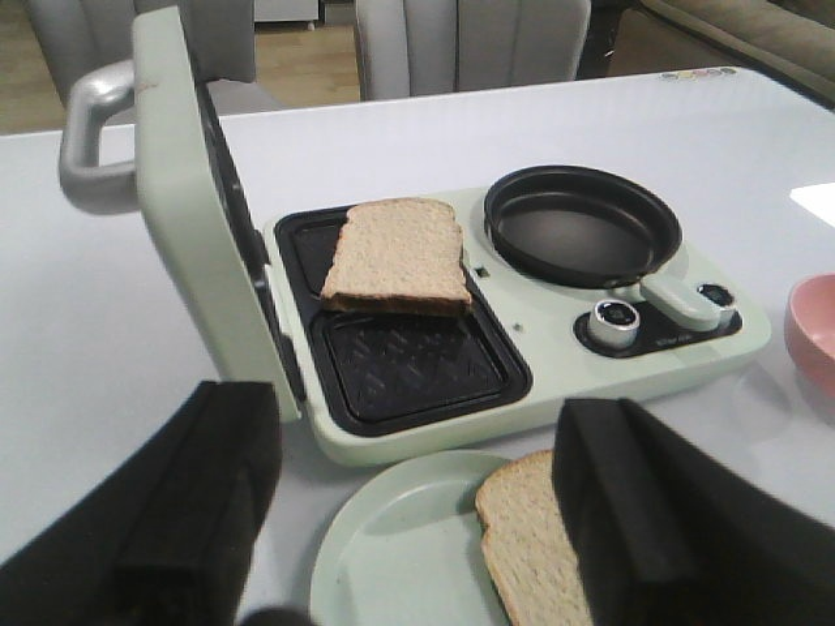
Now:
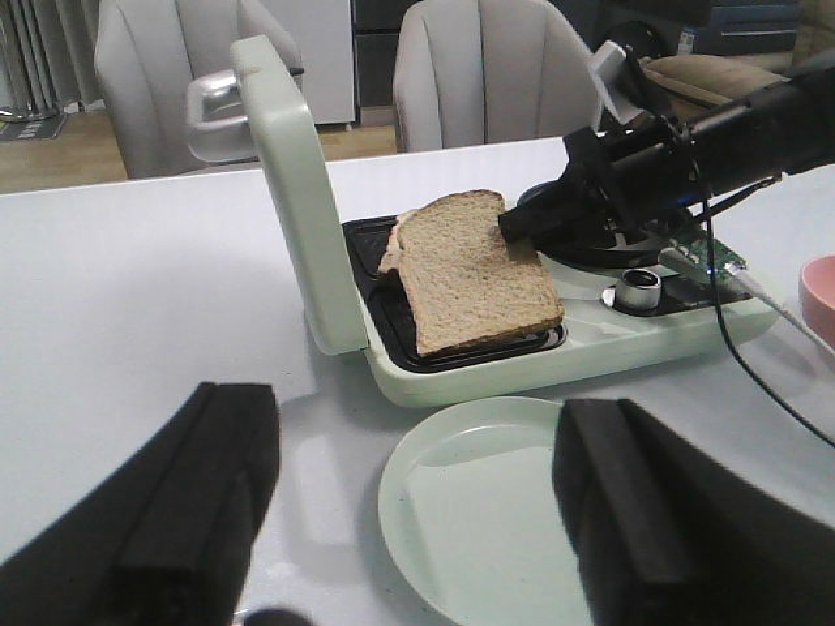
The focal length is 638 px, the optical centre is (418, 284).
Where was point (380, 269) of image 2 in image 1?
[324, 290]
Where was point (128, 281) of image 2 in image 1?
[38, 272]
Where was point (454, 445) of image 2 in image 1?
[401, 508]
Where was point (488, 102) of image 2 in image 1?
[461, 25]
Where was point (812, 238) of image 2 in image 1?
[798, 227]
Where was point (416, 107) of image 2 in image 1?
[381, 31]
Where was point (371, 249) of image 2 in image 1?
[317, 252]
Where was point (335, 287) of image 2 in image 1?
[256, 372]
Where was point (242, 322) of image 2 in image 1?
[168, 333]
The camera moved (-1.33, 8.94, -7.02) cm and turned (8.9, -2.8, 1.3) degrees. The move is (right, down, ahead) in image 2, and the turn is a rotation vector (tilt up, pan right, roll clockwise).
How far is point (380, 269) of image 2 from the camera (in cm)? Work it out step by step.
Same point in image 1: (324, 290)
Lens distortion: small
With the camera's turn undone = (324, 290) rotated by (-8.9, 2.8, -1.3) degrees = (356, 392)
Shift in y = 392 − 269 = 123 px
Pixels from centre = 392 − 284 = 108 px
Depth = (focal length × move down − pixels from centre × move ahead) / shift = (638 × 8.94 − 108 × (-7.02)) / 123 = (5703.72 − (-758.16)) / 123 = 6461.88 / 123 = 52.5 cm
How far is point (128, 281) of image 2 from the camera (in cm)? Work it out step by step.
Same point in image 1: (38, 272)
Lens distortion: small
With the camera's turn undone = (38, 272) rotated by (-8.9, 2.8, -1.3) degrees = (77, 379)
Shift in y = 379 − 281 = 98 px
Pixels from centre = 379 − 284 = 95 px
Depth = (focal length × move down − pixels from centre × move ahead) / shift = (638 × 8.94 − 95 × (-7.02)) / 98 = (5703.72 − (-666.9)) / 98 = 6370.62 / 98 = 65.0 cm
